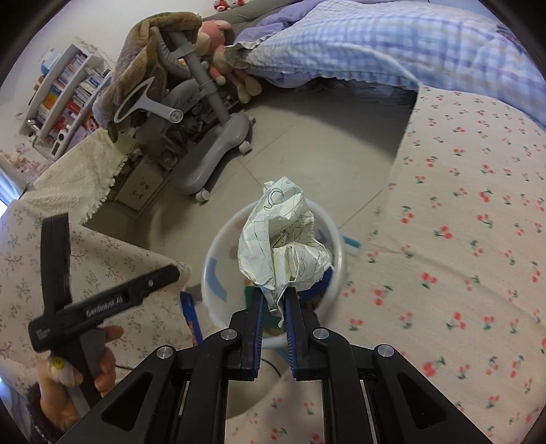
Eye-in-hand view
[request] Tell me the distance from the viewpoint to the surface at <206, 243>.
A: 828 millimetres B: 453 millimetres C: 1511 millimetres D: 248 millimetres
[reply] A: 828 millimetres
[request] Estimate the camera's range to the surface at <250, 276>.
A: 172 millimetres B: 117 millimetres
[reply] B: 117 millimetres
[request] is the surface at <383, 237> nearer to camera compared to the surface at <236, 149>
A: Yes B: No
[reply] A: Yes
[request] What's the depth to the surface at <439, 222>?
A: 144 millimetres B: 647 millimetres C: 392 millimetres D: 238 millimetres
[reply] A: 144 millimetres
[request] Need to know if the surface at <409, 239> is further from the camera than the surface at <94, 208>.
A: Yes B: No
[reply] B: No
